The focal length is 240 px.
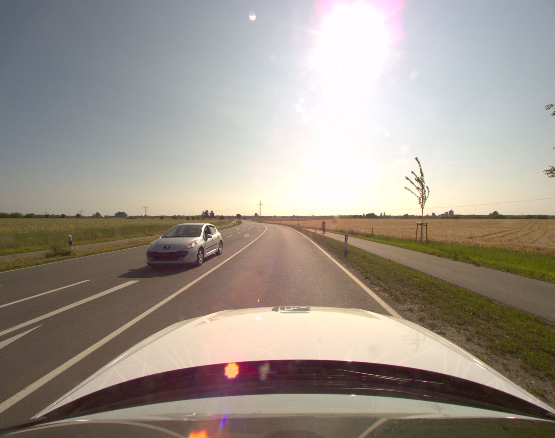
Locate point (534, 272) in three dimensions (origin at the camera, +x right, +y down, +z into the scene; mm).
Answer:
(8365, 1712, 7263)

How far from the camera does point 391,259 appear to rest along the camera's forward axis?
9.94m

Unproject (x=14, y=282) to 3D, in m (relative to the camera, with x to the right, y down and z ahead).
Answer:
(-6.99, 1.67, 6.63)

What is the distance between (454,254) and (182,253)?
12.1 meters

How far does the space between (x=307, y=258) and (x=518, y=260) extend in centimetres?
872

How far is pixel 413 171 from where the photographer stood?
657 inches

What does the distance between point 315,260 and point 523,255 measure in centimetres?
903

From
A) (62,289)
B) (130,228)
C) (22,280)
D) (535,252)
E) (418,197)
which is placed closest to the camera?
(62,289)

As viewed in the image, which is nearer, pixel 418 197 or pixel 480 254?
pixel 480 254

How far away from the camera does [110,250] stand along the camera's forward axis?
13.4 meters

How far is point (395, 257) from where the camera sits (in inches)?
422

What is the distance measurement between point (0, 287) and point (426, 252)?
16.1 m

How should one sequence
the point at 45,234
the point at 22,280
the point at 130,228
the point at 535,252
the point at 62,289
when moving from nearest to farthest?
the point at 62,289 < the point at 22,280 < the point at 535,252 < the point at 45,234 < the point at 130,228

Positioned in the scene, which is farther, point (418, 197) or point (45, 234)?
point (45, 234)

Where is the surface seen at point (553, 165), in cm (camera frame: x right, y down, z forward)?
(1011, -193, 812)

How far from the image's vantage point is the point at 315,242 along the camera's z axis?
14.7m

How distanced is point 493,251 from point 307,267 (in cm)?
1074

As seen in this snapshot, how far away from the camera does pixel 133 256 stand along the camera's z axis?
36.2 ft

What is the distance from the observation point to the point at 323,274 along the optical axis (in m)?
6.46

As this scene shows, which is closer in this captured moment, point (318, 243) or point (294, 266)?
point (294, 266)

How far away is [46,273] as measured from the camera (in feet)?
25.8

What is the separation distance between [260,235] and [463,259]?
1647 centimetres

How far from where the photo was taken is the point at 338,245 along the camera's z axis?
12.7m
